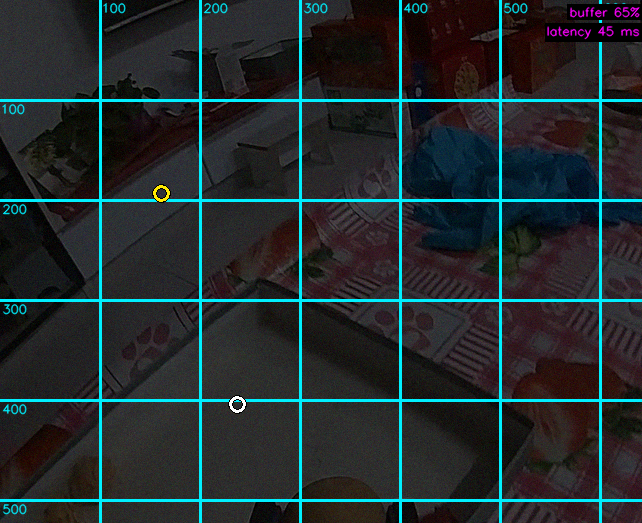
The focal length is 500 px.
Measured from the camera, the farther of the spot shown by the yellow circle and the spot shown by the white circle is the spot shown by the yellow circle.
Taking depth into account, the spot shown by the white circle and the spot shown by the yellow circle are 1.42 metres apart.
